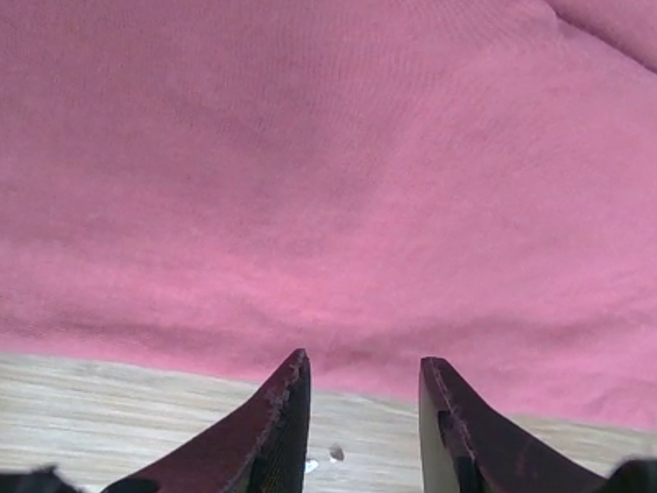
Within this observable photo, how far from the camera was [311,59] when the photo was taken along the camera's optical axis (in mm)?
156

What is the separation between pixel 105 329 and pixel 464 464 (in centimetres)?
12.9

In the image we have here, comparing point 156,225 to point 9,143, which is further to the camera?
point 156,225

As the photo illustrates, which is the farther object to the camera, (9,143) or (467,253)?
(467,253)

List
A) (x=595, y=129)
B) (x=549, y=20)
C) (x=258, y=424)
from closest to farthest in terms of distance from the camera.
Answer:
(x=258, y=424) < (x=549, y=20) < (x=595, y=129)

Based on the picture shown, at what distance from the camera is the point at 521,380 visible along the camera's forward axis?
255mm

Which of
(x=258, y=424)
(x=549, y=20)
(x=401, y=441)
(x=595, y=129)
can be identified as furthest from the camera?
(x=401, y=441)

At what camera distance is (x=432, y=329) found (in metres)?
0.222

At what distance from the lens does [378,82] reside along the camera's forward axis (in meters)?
0.165

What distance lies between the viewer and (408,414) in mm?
246

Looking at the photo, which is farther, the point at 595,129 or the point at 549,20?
the point at 595,129

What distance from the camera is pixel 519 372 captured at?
0.252 m

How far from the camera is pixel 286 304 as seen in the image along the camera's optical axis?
0.196m

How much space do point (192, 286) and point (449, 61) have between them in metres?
0.092

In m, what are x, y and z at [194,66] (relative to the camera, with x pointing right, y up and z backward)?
(-0.030, 0.040, -0.149)

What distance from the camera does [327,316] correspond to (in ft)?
0.670

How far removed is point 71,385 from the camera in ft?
0.625

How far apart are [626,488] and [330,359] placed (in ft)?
0.596

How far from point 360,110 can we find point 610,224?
108 mm

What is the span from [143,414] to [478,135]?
133 millimetres

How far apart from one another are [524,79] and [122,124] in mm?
105

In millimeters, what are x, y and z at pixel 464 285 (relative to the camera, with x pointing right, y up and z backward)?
(46, -13, -215)

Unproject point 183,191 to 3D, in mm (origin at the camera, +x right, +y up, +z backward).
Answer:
(-36, 14, -166)
